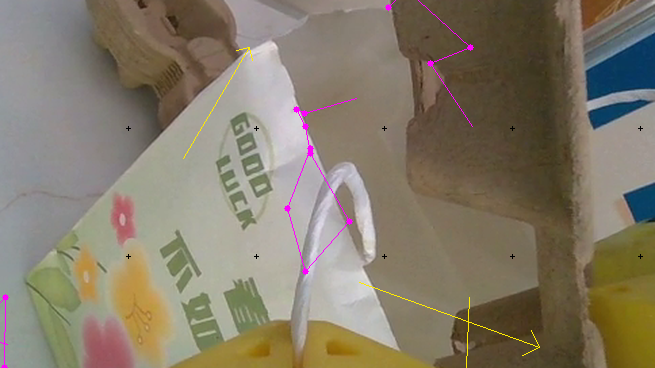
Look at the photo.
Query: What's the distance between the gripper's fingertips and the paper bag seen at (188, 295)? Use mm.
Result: 125 mm
